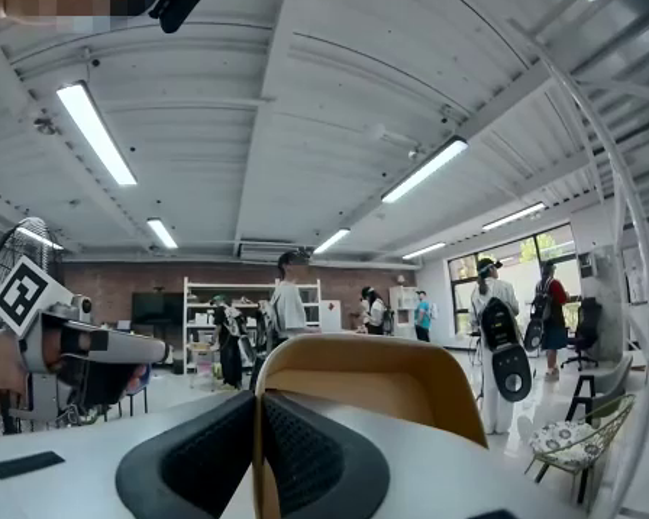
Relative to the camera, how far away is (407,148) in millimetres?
2474

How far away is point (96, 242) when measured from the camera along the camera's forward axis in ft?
9.979

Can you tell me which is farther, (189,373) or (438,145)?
(189,373)

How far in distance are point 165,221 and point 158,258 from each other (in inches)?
52.70

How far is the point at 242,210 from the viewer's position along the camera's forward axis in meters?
3.053

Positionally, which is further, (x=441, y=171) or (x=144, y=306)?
(x=144, y=306)

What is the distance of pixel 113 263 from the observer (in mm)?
3559

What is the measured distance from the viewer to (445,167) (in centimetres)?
285.5

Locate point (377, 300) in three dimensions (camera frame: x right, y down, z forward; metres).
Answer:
(0.852, 0.643, 3.515)

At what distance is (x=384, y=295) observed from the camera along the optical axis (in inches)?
239.82

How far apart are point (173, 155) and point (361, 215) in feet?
9.509

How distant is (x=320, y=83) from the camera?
159.1 centimetres

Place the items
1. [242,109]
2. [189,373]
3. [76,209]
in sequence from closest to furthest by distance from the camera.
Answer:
[242,109] < [76,209] < [189,373]

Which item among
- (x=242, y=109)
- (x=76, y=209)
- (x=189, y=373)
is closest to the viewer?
(x=242, y=109)

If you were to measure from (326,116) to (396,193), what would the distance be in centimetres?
119.2

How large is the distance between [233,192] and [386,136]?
2026 millimetres

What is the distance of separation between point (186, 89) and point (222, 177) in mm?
1267

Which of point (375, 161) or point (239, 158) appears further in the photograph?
point (375, 161)

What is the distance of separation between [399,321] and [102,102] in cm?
691.1

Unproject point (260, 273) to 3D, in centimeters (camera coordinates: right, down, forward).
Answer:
(-144.7, 30.4, 480.4)

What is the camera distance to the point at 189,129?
1.687m

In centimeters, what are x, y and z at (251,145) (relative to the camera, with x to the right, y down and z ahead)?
(-62.6, -106.7, 184.1)

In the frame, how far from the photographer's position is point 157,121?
1.455 metres
